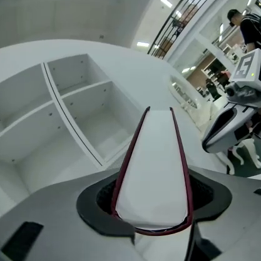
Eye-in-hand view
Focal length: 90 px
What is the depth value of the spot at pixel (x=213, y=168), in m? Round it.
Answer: 0.76 metres
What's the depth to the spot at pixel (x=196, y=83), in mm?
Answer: 3903 millimetres
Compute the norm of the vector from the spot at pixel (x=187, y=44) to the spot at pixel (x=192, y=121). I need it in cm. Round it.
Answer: 307 centimetres
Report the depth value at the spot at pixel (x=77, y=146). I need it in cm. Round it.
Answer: 51 centimetres
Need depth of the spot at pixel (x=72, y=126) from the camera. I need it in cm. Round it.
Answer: 32 centimetres
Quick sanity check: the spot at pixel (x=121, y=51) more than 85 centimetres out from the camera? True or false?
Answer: true
